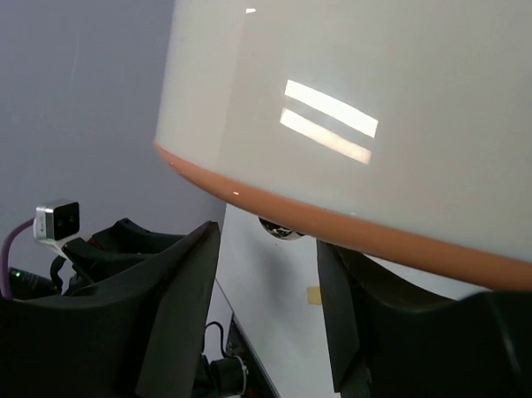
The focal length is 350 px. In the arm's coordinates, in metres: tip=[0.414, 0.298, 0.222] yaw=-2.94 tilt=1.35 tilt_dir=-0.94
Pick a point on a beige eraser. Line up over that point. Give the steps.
Beige eraser: at (312, 290)
Spot straight below the gripper: (522, 243)
Offset right in the picture: about -0.261 m
Offset up in the picture: about -0.049 m
Picture right, in the arm's axes = (cos(yaw), sin(yaw)) = (cos(-2.94), sin(-2.94)) = (-0.980, -0.200)
Picture up, in the arm's axes = (-sin(yaw), cos(yaw)) = (0.200, -0.980)
Move = offset right * picture right + offset up * picture up = -0.261 * (-0.980, -0.200) + (-0.049) * (0.200, -0.980) = (0.246, 0.100) m
New position = tip + move = (0.414, 0.298) + (0.246, 0.100) = (0.660, 0.398) m
Distance to move = sqrt(0.246^2 + 0.100^2) = 0.266 m
Lined up to begin with (within 0.02 m)? 0.266 >= 0.02, so no
